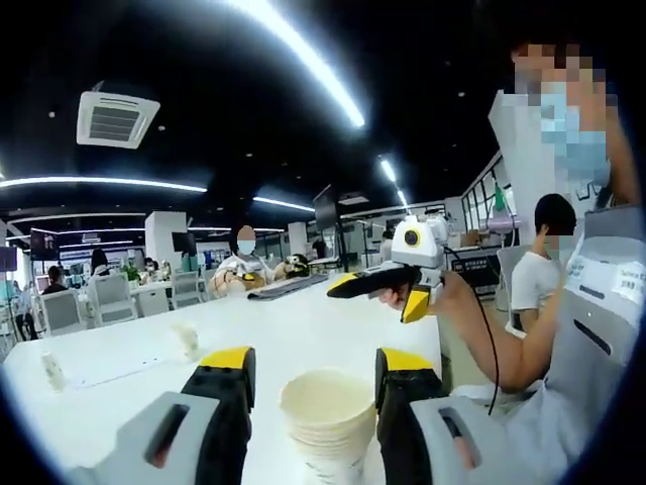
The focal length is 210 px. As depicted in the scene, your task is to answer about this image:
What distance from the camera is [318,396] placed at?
0.457 ft

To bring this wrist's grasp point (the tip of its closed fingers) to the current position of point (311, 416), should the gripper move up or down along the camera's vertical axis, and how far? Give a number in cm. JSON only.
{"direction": "down", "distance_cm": 6.3}

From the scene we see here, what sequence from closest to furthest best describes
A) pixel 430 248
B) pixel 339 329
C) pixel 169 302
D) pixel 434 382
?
pixel 434 382 → pixel 430 248 → pixel 339 329 → pixel 169 302

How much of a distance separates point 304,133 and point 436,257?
3.331 metres

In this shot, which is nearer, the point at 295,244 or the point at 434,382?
the point at 434,382

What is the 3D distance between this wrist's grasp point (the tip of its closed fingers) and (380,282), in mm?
195

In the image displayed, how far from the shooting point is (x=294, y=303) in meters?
0.949

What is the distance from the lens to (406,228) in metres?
0.304

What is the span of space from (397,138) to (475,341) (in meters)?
3.828

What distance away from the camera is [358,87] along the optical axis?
77.96 inches

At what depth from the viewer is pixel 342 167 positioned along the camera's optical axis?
431.6 cm

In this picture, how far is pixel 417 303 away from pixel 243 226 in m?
1.614

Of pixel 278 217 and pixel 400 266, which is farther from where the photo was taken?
pixel 278 217

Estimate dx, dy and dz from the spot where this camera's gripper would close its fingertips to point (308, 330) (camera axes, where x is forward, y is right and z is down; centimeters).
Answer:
(46.7, -3.8, 17.8)

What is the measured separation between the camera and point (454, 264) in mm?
2508

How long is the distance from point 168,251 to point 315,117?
199.23 inches

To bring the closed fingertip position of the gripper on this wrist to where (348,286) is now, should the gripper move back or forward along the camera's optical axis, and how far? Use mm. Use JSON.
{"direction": "forward", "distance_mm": 155}

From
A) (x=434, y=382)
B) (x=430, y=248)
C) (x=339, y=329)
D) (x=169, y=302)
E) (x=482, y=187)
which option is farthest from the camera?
(x=482, y=187)

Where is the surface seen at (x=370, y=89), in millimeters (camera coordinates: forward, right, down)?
(2012, 600, -2006)

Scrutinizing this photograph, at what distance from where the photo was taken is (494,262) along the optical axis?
7.183 ft

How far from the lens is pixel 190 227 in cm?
555.2

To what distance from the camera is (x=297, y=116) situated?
2.527 m

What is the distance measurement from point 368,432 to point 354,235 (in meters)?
5.385

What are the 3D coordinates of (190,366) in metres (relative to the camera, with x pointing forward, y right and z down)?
(0.368, -0.302, 0.260)

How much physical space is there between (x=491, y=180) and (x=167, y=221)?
8.845m

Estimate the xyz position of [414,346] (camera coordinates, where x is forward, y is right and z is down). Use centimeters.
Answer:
(40.3, 20.1, 20.4)

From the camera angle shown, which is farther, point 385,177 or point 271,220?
point 271,220
